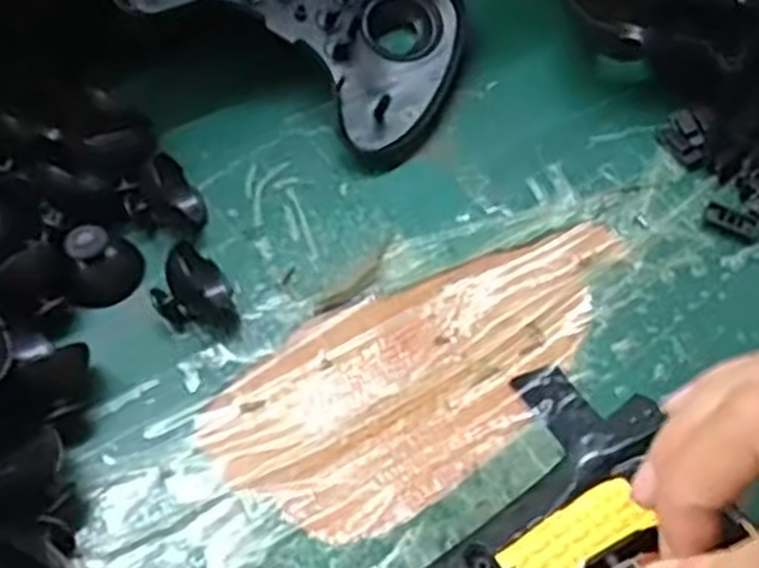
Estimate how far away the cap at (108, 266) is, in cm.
29.8
